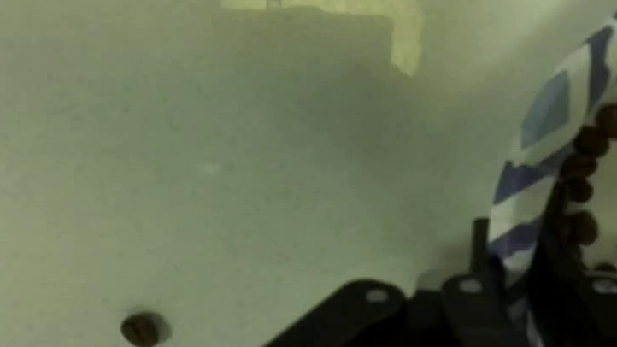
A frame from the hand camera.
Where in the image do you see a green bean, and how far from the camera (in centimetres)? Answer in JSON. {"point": null, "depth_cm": null}
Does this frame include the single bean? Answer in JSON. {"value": true}
